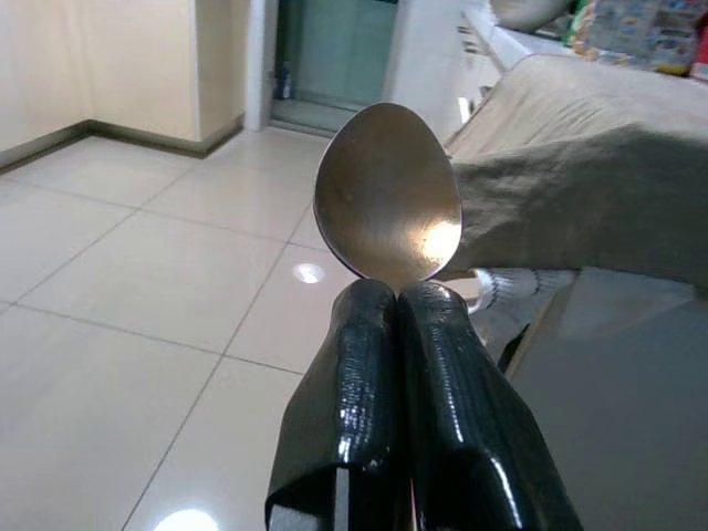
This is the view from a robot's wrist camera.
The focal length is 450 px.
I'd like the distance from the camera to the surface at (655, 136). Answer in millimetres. 233 mm
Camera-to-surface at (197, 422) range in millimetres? 854 mm
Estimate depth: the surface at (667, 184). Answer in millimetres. 239 mm
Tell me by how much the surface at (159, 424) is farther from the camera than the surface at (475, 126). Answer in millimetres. 314 mm
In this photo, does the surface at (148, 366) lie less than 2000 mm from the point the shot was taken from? yes
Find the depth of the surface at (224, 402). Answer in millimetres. 899 mm
